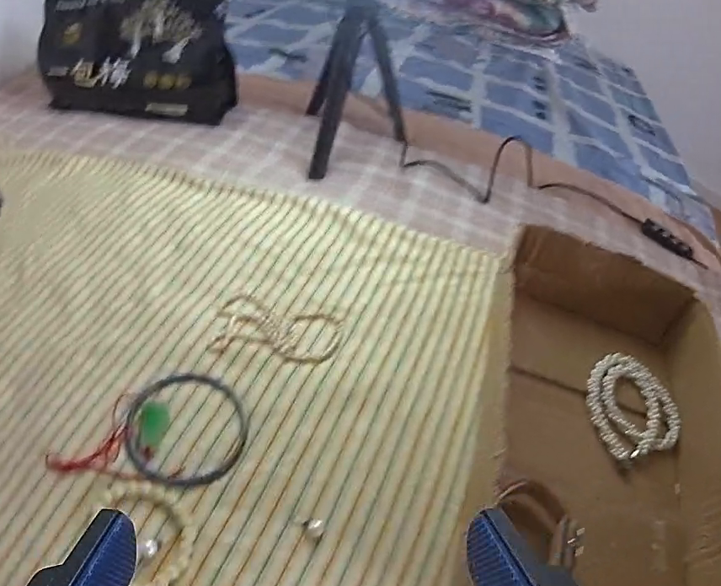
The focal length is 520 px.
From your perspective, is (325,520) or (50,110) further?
(50,110)

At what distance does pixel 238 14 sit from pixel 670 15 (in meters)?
1.255

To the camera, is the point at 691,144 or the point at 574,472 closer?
the point at 574,472

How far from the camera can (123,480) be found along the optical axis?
24.0cm

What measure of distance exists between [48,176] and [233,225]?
0.658 ft

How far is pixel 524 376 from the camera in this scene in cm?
33.2

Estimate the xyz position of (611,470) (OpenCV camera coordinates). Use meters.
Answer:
(0.164, 0.106, 0.292)

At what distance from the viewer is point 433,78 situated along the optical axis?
0.785 m

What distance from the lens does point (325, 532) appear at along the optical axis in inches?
9.48

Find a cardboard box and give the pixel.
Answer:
(489,406)

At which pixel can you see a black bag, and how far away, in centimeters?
(138,52), 48.3 centimeters

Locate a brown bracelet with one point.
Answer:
(544, 511)

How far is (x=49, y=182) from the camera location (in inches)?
16.23

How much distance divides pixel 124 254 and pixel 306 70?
452 mm

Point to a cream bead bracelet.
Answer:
(165, 545)

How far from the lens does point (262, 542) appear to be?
0.231 metres

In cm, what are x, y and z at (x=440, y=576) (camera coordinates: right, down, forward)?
(4.4, 14.1, 23.4)

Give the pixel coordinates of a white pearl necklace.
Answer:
(632, 406)

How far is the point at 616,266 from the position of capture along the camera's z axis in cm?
36.1

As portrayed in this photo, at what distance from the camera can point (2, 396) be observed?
0.258m

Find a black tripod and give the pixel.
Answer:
[337, 77]

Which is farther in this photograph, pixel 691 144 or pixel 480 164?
pixel 691 144

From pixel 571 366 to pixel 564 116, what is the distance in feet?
1.976
